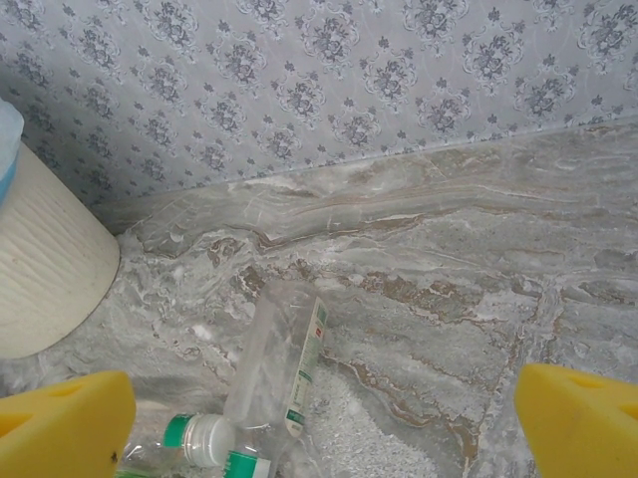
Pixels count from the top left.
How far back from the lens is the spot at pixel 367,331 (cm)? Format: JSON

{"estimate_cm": 38}

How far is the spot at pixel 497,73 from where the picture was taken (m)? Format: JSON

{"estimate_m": 0.45}

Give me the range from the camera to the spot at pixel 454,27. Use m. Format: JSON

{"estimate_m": 0.42}

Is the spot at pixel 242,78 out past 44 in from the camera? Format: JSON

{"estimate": false}

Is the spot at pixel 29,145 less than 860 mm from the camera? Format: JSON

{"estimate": true}

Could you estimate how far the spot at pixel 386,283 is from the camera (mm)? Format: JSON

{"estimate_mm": 412}

